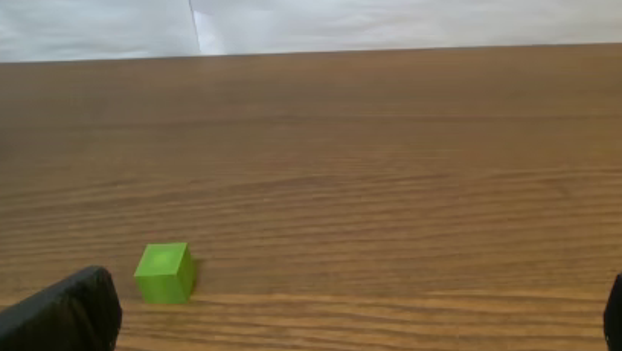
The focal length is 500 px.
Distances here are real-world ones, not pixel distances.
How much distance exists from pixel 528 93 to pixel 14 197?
48.9 cm

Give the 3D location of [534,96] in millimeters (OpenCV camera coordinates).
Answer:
(232, -81, 494)

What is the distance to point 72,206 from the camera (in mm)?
427

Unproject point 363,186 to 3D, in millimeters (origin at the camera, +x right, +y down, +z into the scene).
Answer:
(44, 9, 405)

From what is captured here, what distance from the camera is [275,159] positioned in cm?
45.1

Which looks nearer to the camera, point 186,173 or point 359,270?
point 359,270

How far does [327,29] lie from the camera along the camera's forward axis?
61.8 cm

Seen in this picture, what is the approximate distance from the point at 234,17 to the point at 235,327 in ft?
1.407

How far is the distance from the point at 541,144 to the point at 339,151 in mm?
181

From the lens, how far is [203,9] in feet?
2.044

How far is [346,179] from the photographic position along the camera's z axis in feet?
1.368

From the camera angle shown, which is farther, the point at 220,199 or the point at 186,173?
the point at 186,173

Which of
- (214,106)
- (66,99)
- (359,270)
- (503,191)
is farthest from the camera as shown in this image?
(66,99)

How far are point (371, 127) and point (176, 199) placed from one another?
18.8 cm

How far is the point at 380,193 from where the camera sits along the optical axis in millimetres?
398

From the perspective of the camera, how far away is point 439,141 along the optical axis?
0.446 metres

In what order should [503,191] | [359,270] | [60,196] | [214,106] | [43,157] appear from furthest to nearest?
[214,106], [43,157], [60,196], [503,191], [359,270]

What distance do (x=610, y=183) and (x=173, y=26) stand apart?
20.78 inches

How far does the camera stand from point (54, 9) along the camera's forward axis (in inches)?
25.54

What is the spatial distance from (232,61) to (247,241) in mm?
328

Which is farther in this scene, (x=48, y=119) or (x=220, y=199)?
(x=48, y=119)

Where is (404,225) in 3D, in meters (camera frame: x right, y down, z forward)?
(0.070, 0.036, 0.365)

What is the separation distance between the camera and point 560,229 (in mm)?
342
